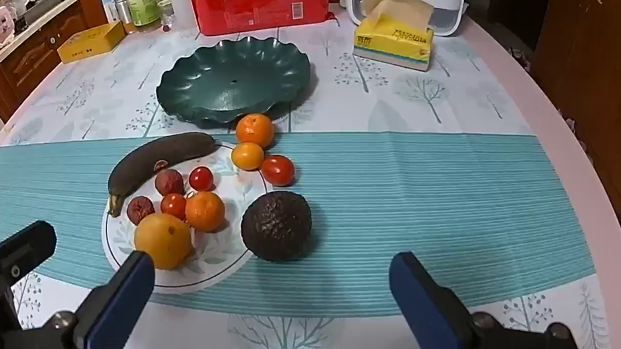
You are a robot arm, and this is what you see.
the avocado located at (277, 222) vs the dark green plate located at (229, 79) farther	dark green plate
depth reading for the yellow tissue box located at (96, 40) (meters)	0.653
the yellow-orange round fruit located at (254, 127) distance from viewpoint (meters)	0.359
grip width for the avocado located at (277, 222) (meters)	0.059
